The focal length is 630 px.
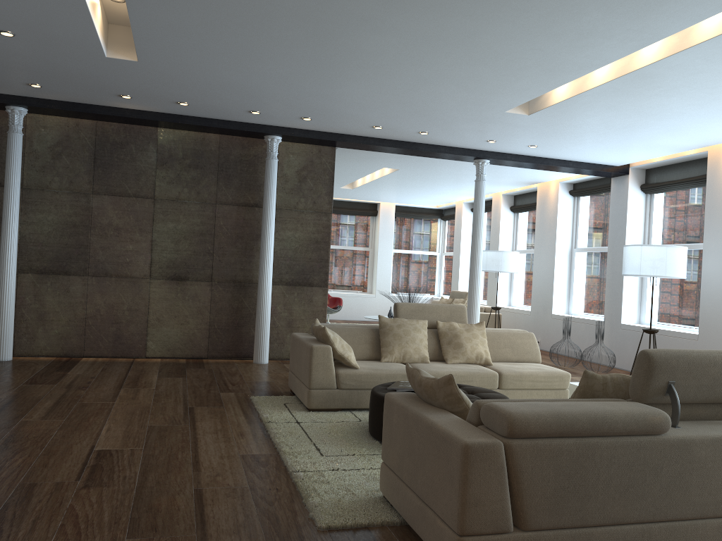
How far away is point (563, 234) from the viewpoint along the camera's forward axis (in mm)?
11038

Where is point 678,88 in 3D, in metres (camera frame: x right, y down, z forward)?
(2.79, -1.60, 5.50)

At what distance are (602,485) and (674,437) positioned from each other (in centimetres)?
41

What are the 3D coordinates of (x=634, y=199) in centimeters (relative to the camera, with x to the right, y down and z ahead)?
(408, -106, 932)

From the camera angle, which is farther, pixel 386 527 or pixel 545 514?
pixel 386 527

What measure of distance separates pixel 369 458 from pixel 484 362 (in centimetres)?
236

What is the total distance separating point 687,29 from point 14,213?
6.94m

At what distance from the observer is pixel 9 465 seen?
3.62 metres

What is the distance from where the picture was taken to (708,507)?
2.79 m

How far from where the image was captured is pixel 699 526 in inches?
109

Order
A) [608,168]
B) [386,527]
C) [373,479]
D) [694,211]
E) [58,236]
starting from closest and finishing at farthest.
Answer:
[386,527], [373,479], [58,236], [694,211], [608,168]

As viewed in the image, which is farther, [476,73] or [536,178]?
[536,178]

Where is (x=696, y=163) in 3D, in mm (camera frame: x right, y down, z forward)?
(4526, -1449, 8424)

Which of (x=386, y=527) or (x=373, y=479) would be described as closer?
(x=386, y=527)

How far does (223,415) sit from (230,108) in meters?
3.62

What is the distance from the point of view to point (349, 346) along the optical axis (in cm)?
557

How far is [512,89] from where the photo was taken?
5.80 metres

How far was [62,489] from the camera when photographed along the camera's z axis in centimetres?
330

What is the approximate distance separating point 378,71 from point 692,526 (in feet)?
13.7

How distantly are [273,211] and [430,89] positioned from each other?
9.38ft

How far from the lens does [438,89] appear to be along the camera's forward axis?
5.92m

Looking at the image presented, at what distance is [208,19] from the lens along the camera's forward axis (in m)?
4.52

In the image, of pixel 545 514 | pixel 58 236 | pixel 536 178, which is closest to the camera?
pixel 545 514
